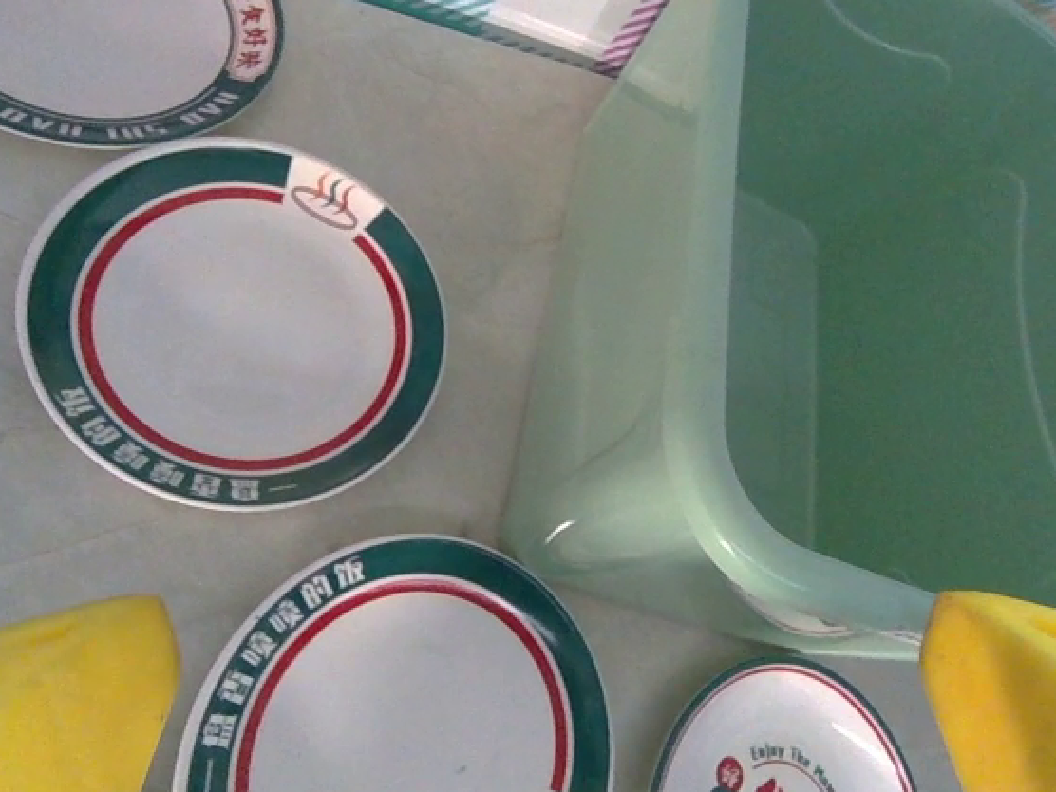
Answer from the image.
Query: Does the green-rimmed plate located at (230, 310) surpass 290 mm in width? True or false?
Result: false
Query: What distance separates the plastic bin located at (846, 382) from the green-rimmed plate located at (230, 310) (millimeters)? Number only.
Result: 372
